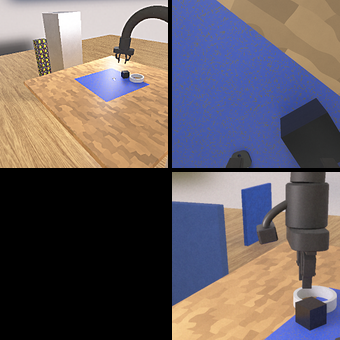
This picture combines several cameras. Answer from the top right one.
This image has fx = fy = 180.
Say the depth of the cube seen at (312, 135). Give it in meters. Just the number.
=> 0.142
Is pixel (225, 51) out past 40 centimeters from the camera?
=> no
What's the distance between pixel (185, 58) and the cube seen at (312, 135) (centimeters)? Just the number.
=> 14.0
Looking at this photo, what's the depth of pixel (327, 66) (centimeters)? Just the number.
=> 17.1
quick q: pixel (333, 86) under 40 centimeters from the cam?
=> yes
